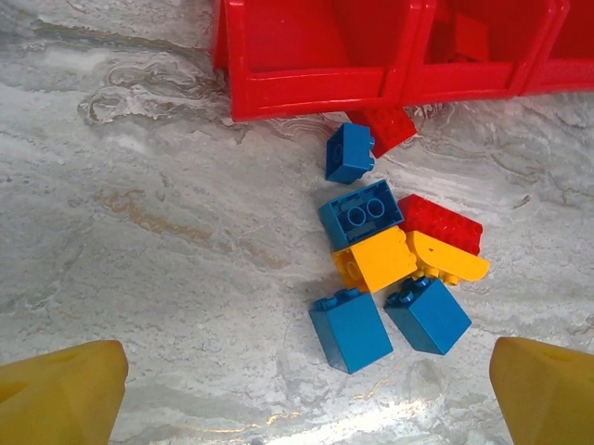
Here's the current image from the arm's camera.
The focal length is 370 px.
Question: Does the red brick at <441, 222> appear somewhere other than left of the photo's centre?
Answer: yes

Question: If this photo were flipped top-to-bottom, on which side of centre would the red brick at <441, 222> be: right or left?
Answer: right

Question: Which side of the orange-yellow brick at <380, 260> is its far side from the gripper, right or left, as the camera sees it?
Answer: right

